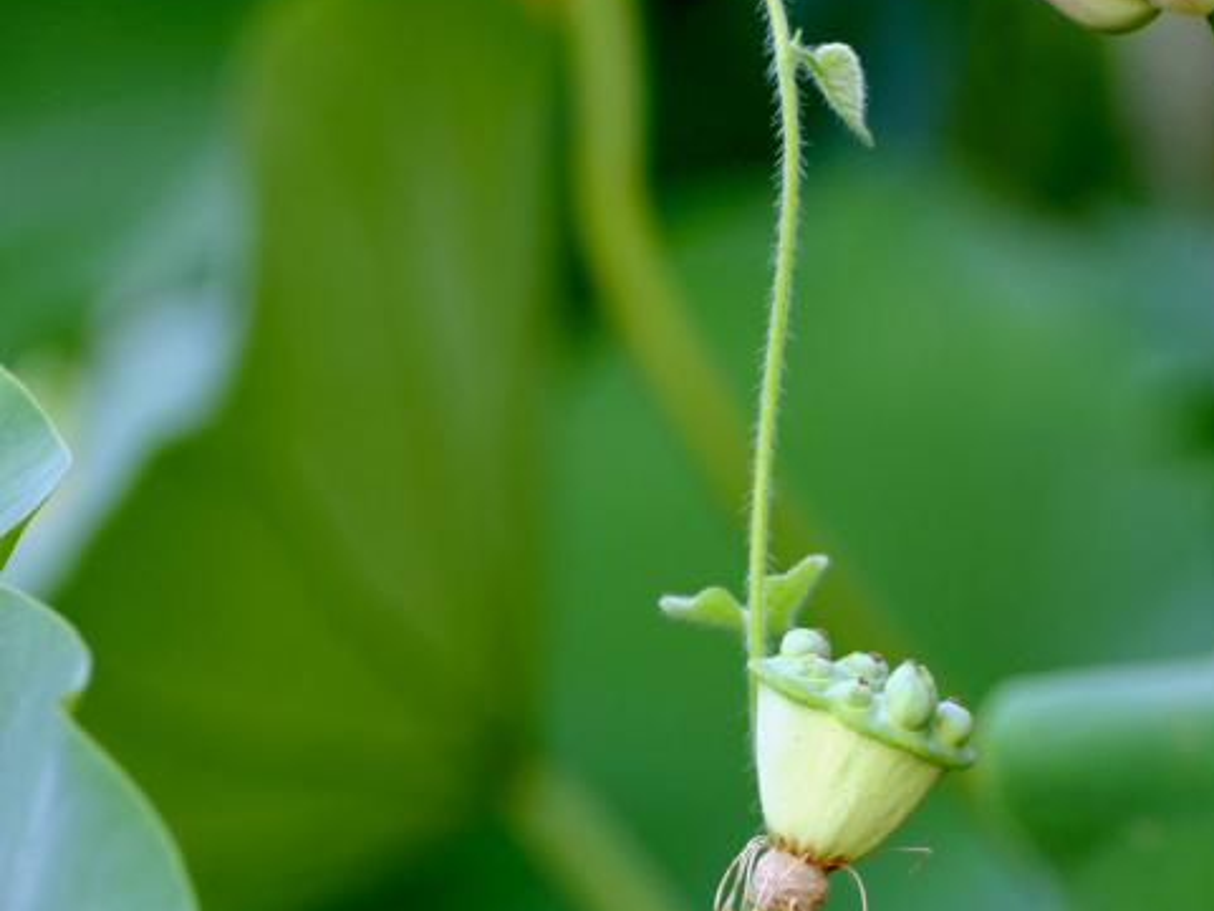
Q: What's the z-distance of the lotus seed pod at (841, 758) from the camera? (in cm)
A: 54.2 centimetres.
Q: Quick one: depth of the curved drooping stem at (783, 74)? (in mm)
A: The camera is 571 millimetres from the curved drooping stem at (783, 74).
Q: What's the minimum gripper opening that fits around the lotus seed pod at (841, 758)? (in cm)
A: Somewhere near 3.9 centimetres.
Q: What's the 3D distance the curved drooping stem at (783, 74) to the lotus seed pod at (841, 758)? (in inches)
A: About 5.1 inches.
